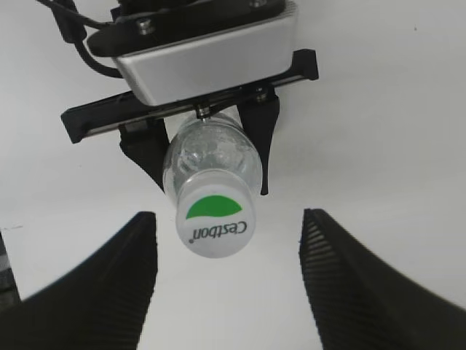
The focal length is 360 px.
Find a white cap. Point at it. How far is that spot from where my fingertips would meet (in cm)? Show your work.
Where the fingertips would meet: at (231, 236), depth ≈ 12.1 cm
White cap: at (215, 215), depth ≈ 13.8 cm
Ahead = object depth − fingertip depth = 13.8 − 12.1 = 1.7 cm
Right of the fingertips ≈ -0.6 cm
Down from the fingertips ≈ -0.5 cm
Distance = √(ahead² + right² + down²) = √(1.7² + (-0.6)² + (-0.5)²) = 1.9 cm
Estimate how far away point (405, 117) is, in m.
0.322
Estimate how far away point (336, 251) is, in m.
0.090
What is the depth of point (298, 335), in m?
0.354
